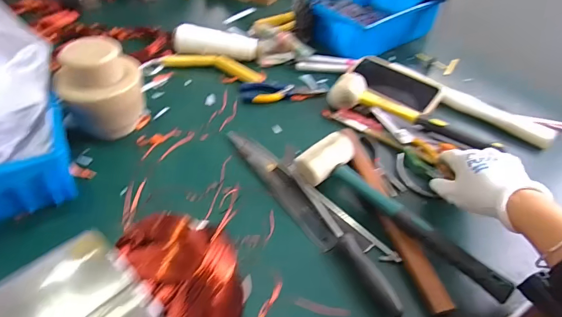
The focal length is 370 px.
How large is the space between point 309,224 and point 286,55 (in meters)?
0.40

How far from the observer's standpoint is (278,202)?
48.2cm

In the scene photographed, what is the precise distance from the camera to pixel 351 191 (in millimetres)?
495

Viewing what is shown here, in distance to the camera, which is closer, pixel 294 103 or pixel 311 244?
pixel 311 244

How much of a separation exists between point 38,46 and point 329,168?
40.4 cm

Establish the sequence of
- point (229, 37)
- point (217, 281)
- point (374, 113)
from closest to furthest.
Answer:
point (217, 281), point (374, 113), point (229, 37)

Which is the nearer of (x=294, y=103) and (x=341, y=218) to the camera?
(x=341, y=218)

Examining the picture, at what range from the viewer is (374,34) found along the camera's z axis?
2.421 ft

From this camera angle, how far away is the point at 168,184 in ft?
1.54

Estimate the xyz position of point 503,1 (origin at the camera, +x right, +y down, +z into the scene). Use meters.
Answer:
(0.759, -0.534, 1.259)

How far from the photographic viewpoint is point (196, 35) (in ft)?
2.35

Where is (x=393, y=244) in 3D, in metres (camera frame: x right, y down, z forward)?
(0.135, 0.103, 0.443)

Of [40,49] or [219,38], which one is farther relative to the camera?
[219,38]

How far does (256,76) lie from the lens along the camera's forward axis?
68.5 cm

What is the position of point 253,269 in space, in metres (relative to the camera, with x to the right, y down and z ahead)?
(-0.032, 0.126, 0.422)

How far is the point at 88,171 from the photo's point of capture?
0.50 m

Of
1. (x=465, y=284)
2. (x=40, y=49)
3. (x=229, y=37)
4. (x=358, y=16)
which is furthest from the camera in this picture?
(x=358, y=16)

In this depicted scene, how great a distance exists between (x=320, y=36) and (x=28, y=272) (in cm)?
69.3

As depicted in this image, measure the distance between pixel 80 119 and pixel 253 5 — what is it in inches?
22.27

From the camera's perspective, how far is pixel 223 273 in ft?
0.78

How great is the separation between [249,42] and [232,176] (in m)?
0.34

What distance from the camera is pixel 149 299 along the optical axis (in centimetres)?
21.5

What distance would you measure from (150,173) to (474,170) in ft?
1.29
